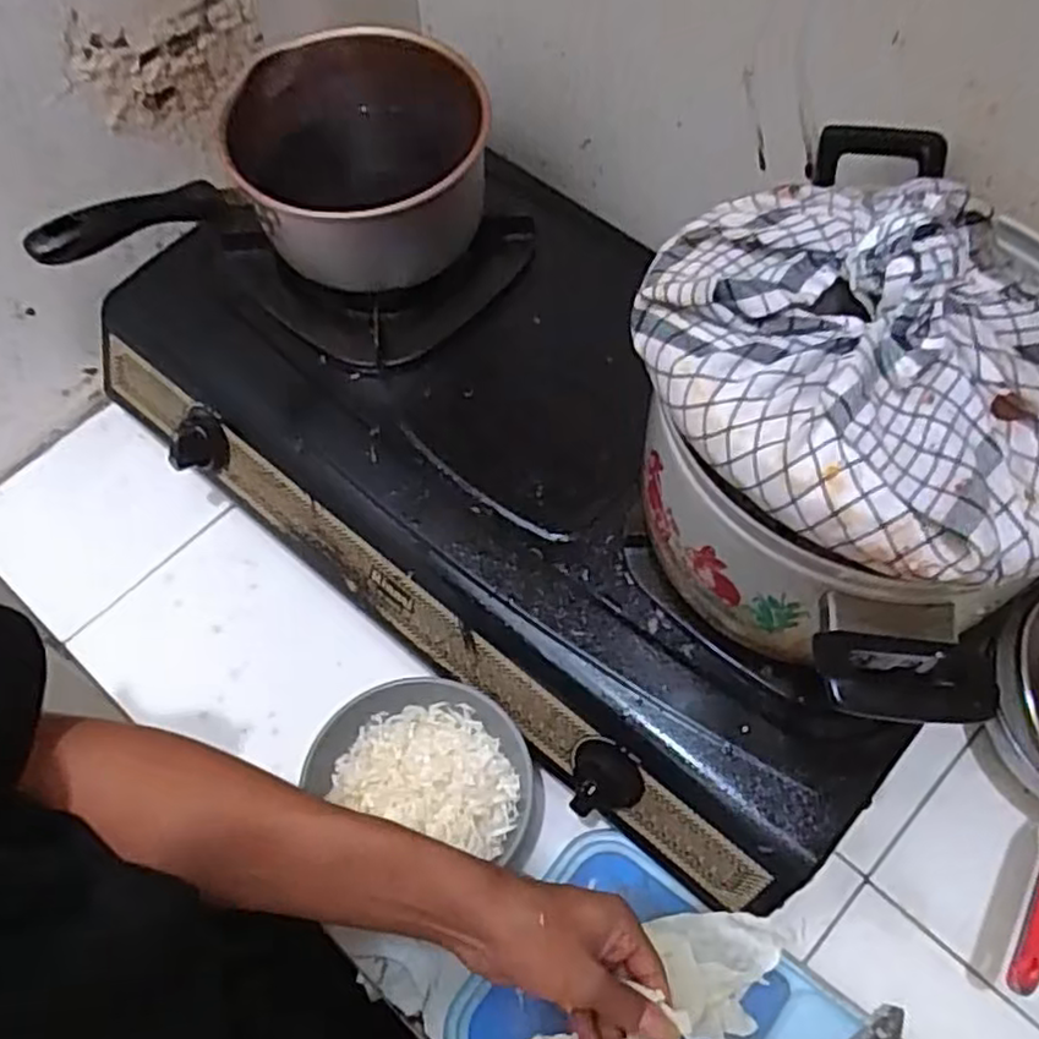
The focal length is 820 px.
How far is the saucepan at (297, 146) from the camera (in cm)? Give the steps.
Edge pixels: (36, 227), (453, 266)
Physical span ~ 31.1 cm
Span in pixels = sqrt((453 - 36)**2 + (266 - 227)**2) = 419 px
Depth = focal length * physical span / span in pixels = 820 * 31.1 / 419 = 60.9 cm
